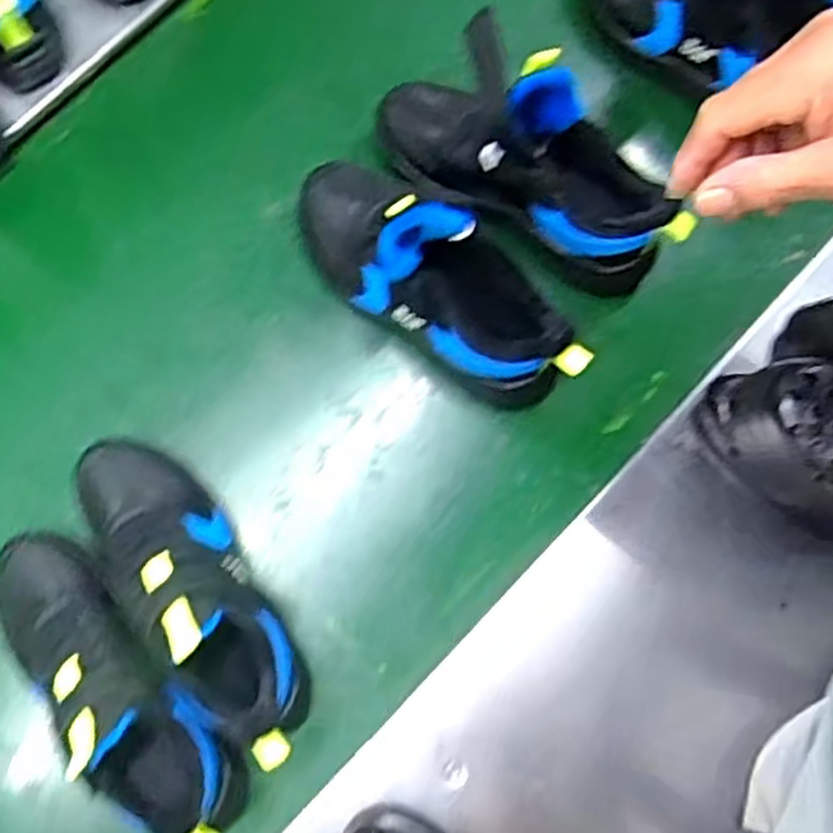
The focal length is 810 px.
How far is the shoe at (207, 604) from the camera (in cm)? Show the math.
Edge pixels: (102, 439), (279, 765)
True size across the view ≈ 27.7 cm
Size in pixels = √((279 - 102)² + (765 - 439)²) = 371 px
Depth = focal length · true size / size in pixels = 810 · 27.7 / 371 = 60.5 cm
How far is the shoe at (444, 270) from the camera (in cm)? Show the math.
Edge pixels: (306, 177), (578, 376)
True size across the view ≈ 26.0 cm
Size in pixels = √((578 - 306)² + (376 - 177)²) = 337 px
Depth = focal length · true size / size in pixels = 810 · 26.0 / 337 = 62.5 cm
